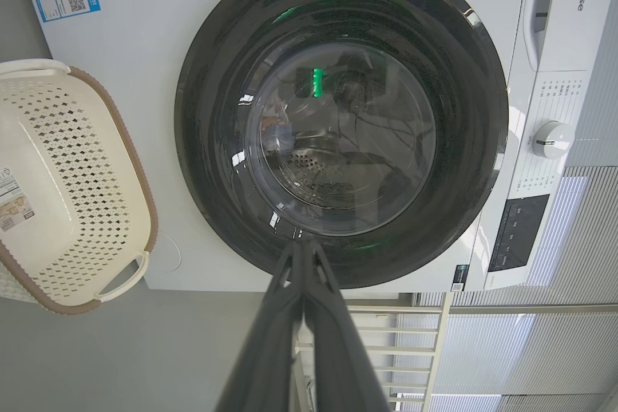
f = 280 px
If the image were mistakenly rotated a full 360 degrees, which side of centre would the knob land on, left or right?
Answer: right
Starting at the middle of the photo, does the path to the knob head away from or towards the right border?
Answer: towards
